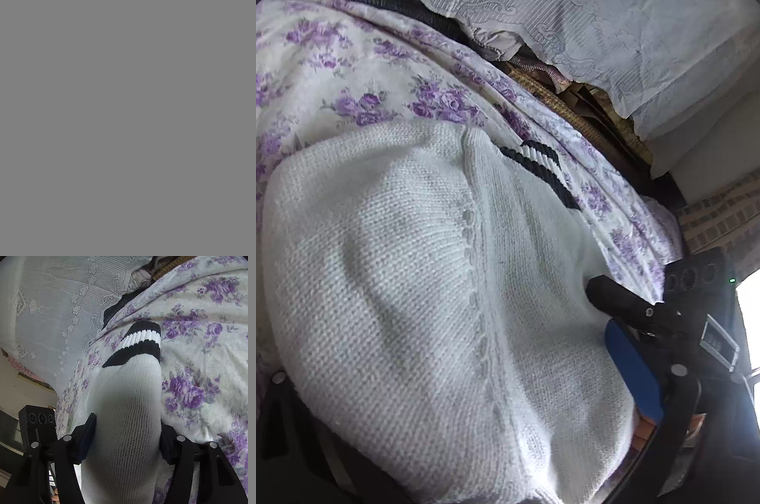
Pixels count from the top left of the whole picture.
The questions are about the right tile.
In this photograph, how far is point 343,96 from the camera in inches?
4.38

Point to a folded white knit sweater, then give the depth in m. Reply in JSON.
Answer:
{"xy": [420, 294], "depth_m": 0.070}

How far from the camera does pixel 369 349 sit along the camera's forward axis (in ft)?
0.179

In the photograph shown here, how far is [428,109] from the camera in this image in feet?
0.546

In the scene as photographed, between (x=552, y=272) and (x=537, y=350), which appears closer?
(x=537, y=350)

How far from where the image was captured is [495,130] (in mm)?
210

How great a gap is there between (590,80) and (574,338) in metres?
0.515

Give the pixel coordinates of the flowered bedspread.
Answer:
(299, 89)

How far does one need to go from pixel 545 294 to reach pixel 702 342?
89 mm

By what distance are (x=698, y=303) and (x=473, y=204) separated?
0.196 meters

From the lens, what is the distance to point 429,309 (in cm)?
7.1

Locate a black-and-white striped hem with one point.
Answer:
[543, 171]

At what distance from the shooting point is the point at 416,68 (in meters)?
0.166

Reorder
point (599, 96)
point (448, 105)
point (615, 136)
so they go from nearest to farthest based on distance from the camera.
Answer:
point (448, 105) < point (599, 96) < point (615, 136)

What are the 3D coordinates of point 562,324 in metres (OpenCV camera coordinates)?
(0.025, 0.033, 0.106)

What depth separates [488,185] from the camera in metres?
0.116

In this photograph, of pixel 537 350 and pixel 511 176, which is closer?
pixel 537 350

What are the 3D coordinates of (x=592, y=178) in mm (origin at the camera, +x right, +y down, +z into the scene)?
(119, -104, 312)

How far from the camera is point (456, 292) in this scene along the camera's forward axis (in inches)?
3.16

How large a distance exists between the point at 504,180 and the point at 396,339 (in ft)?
0.317
